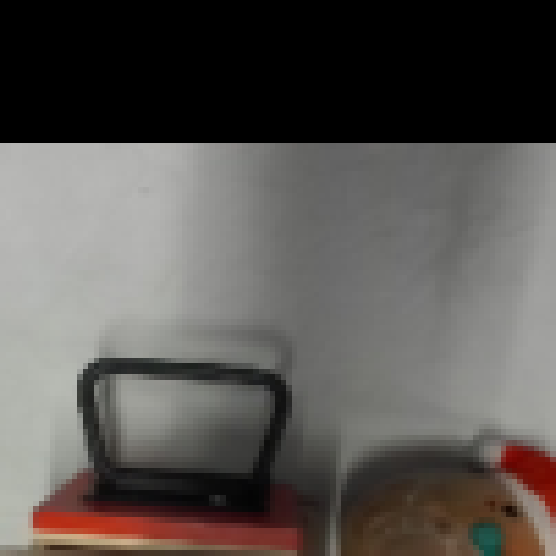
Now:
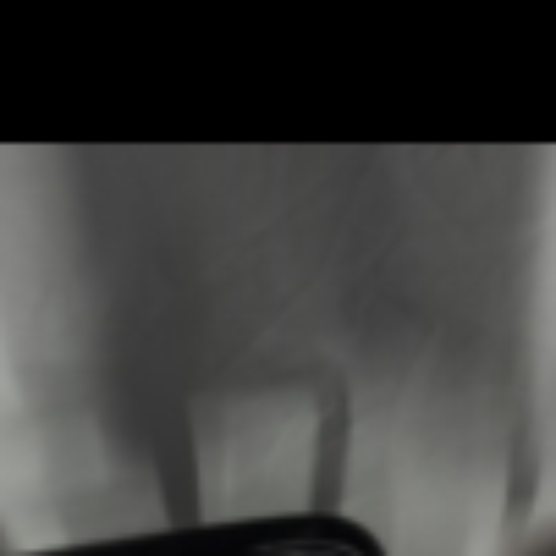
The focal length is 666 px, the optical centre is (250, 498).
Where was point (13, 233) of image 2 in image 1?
[166, 245]
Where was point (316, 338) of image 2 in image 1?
[281, 320]
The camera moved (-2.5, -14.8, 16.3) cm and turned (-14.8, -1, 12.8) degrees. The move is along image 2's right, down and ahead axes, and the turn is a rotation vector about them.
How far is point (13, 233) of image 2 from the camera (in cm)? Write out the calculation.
Same point in image 1: (166, 245)
Lens distortion: small
With the camera's turn undone = (166, 245) rotated by (14.8, 1, -12.8) degrees = (84, 53)
Parallax in y = 53 - 233 = -180 px
Pixels from centre = 53 - 498 = -445 px
Depth = (focal length * move down - pixels from centre * move ahead) / parallax = (666 * (-14.8) - (-445) * 16.3) / (-180) = (-9856.8 - (-7253.5)) / (-180) = -2603.3 / (-180) = 14.5 cm
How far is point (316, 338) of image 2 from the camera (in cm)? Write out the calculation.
Same point in image 1: (281, 320)
Lens distortion: small
With the camera's turn undone = (281, 320) rotated by (14.8, 1, -12.8) degrees = (231, 114)
Parallax in y = 114 - 338 = -224 px
Pixels from centre = 114 - 498 = -384 px
Depth = (focal length * move down - pixels from centre * move ahead) / parallax = (666 * (-14.8) - (-384) * 16.3) / (-224) = (-9856.8 - (-6259.2)) / (-224) = -3597.6 / (-224) = 16.1 cm
